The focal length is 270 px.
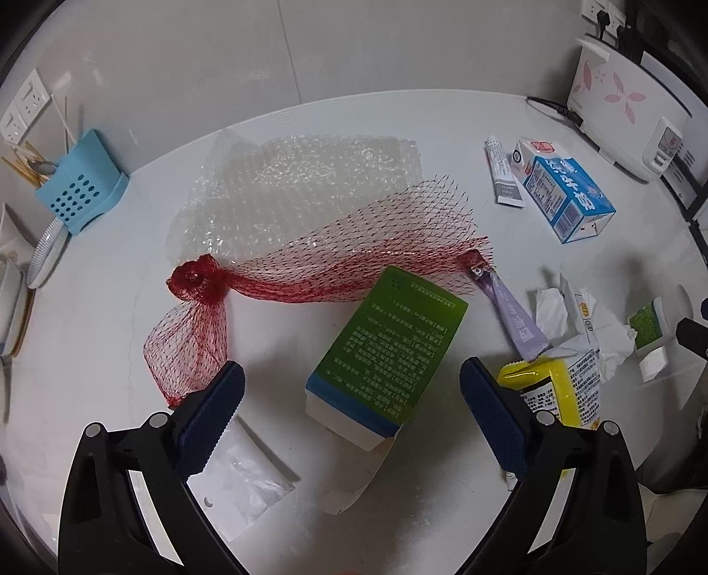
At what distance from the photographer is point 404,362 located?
119 mm

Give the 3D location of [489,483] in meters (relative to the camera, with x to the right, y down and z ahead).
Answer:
(0.087, 0.121, 0.124)

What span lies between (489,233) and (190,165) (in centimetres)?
37.5

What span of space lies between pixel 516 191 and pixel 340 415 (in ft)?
0.807

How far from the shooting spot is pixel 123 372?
178 millimetres

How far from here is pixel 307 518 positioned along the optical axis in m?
0.125

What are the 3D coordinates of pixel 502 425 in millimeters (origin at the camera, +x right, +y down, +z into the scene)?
(49, 43, 71)

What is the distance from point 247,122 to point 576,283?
1.503ft

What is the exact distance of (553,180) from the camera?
7.13 inches

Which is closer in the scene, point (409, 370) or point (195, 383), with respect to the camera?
point (409, 370)

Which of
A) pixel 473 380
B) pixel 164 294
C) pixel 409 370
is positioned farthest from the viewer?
pixel 164 294

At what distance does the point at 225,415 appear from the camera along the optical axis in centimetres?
8.7

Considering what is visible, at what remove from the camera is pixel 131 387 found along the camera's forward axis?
0.171 metres

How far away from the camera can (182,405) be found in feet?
0.238

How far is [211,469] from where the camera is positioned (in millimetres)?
142

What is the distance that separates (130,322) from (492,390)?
29.1cm

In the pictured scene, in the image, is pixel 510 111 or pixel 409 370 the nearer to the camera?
pixel 409 370

